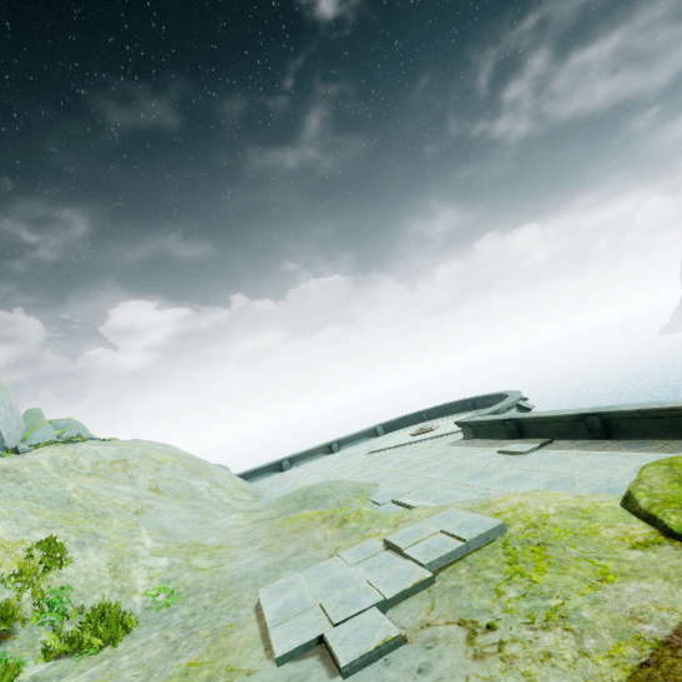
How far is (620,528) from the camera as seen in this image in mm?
5807

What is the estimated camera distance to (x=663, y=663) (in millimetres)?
3480

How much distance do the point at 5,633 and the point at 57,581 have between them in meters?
1.21

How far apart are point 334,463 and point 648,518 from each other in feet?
64.8

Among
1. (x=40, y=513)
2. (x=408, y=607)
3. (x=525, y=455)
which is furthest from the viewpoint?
(x=525, y=455)

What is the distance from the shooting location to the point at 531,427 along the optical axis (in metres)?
15.0

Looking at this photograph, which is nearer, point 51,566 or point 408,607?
point 408,607

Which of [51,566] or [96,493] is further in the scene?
[96,493]

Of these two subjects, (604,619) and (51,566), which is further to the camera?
(51,566)

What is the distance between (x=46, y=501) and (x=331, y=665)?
995 cm

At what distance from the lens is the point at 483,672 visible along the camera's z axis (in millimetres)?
4027

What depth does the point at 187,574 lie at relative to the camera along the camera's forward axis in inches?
367

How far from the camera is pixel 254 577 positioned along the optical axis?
829 centimetres

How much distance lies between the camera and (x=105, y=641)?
7.00m

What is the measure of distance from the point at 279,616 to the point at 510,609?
333 cm

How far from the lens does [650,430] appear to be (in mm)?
11008

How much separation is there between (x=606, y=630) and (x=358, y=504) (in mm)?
8753

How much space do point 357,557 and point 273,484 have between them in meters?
17.2

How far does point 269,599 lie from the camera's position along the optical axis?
6801mm

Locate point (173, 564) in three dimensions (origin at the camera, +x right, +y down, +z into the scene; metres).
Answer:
(-4.01, 5.37, 9.75)

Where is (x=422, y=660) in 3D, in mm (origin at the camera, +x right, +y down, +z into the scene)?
(891, 3506, 4483)

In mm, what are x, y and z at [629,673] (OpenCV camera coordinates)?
(2459, 2842, 3490)

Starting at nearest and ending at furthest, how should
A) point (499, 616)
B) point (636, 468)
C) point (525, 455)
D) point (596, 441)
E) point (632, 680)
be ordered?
point (632, 680) < point (499, 616) < point (636, 468) < point (596, 441) < point (525, 455)
